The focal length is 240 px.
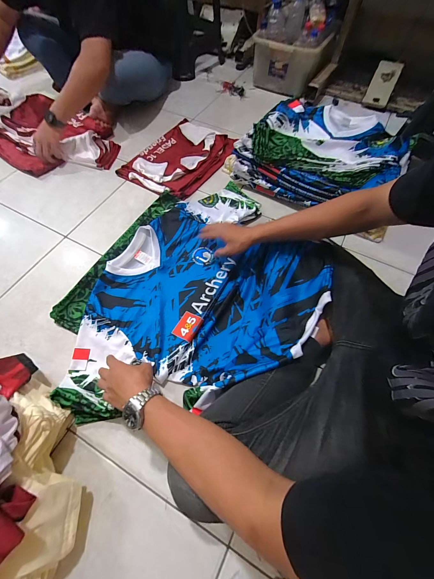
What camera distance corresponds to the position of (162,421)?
0.348 m

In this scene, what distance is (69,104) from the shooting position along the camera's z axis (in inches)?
38.65

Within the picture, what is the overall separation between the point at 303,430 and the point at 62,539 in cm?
43.1

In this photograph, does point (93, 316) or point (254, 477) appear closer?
point (254, 477)

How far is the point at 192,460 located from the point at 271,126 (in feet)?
2.962

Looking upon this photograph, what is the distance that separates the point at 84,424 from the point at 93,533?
0.618 feet

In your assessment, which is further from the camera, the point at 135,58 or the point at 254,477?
the point at 135,58

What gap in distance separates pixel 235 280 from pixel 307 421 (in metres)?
0.385

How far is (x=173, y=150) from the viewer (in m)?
0.941

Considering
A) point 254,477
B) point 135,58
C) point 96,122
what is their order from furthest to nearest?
1. point 96,122
2. point 135,58
3. point 254,477

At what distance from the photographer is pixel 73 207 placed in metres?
0.824

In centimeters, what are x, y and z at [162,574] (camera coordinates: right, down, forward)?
(-9.7, 50.3, 42.4)

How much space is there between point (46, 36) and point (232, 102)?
77.7 centimetres

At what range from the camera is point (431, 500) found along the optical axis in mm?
323

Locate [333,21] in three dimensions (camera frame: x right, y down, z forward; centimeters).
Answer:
(44.7, -102.6, 91.9)

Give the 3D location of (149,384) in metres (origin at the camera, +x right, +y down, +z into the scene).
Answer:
(-0.115, 0.163, 0.412)

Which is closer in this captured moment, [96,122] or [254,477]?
[254,477]

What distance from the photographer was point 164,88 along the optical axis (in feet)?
3.661

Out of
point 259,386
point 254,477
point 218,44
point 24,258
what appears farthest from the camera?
point 218,44

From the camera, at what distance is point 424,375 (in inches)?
9.71

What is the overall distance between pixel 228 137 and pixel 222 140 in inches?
1.36

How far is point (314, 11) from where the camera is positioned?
910 millimetres

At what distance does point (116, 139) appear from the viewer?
1012mm
